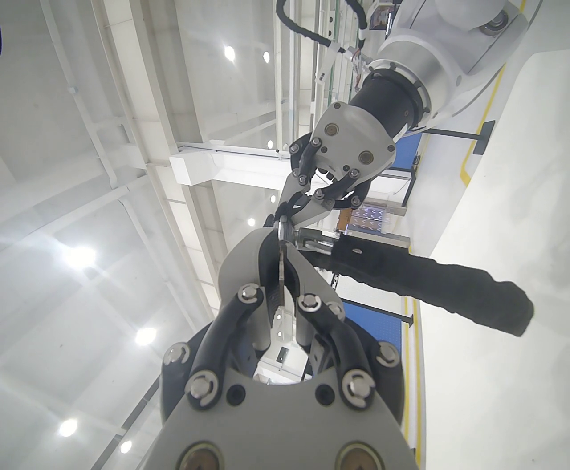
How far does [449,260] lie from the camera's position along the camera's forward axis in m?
0.506

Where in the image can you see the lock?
[307, 236]

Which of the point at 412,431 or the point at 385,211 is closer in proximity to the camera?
the point at 412,431

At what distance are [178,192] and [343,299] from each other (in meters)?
5.005

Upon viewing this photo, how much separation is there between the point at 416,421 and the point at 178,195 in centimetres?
634.2

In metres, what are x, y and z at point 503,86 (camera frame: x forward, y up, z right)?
(1.698, 1.452, 2.022)

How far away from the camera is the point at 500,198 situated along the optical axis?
355mm

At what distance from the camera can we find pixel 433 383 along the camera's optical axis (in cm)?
41.8

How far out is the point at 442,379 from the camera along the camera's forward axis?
15.25 inches

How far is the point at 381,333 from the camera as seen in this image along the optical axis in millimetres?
2609

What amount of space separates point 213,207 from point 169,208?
1.301 meters

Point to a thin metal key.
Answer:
(282, 271)

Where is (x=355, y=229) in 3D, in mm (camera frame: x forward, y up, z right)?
(3738, 275, 1290)

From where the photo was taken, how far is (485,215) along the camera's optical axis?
1.291ft

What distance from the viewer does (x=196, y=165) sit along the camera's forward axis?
5.031 m

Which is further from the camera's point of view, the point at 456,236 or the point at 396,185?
the point at 396,185

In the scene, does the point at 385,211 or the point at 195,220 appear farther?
the point at 195,220

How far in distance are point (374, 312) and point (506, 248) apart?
9.172ft

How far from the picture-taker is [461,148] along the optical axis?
2.297 m
